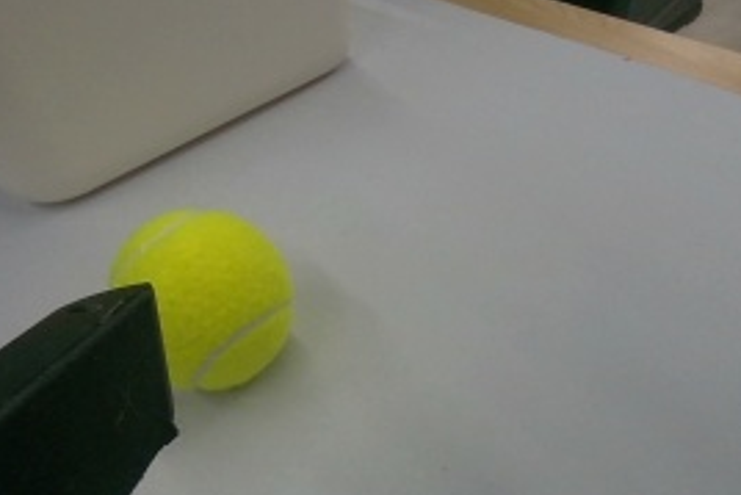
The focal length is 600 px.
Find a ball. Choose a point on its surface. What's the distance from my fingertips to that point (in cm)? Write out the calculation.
Where the fingertips would meet: pixel (464, 350), depth ≈ 11.2 cm
Ball: pixel (211, 266), depth ≈ 19.9 cm
Ahead = object depth − fingertip depth = 19.9 − 11.2 = 8.7 cm
Right of the fingertips ≈ -7.7 cm
Down from the fingertips ≈ -2.2 cm
Total distance = √(ahead² + right² + down²) = √(8.7² + (-7.7)² + (-2.2)²) = 11.8 cm
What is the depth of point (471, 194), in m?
0.317
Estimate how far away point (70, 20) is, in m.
0.277
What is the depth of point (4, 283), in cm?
29.0
